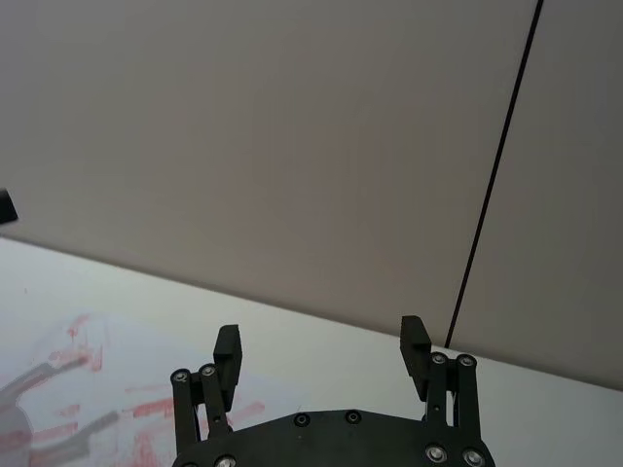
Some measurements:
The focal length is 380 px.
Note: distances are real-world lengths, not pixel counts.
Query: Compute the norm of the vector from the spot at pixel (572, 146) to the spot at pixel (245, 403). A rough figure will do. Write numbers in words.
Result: Thirty-five centimetres
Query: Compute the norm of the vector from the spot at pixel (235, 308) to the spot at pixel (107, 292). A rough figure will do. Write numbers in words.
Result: Sixteen centimetres
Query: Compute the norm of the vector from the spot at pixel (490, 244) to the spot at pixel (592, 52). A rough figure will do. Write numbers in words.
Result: Seventeen centimetres
